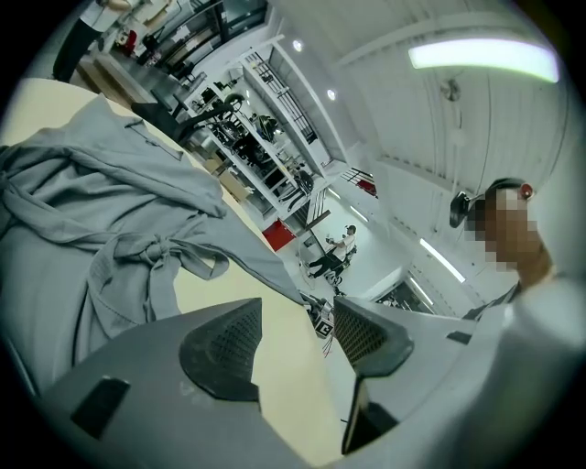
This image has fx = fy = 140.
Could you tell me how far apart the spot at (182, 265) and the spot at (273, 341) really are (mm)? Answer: 228 mm
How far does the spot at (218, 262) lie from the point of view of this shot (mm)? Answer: 252 mm
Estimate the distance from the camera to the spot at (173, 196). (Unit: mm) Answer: 223 mm
